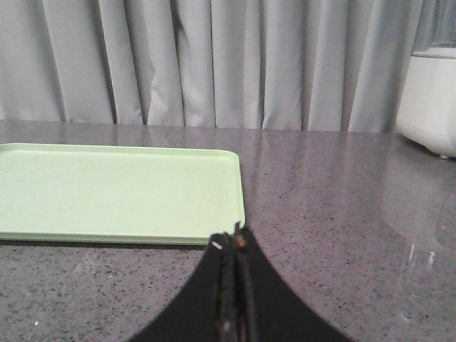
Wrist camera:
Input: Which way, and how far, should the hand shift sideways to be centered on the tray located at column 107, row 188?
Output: left: 14.9 centimeters
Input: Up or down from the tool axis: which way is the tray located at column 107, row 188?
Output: down
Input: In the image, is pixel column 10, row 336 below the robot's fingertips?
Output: yes
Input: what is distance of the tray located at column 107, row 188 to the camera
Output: approximately 42.8 centimeters
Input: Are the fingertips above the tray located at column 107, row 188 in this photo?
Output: no
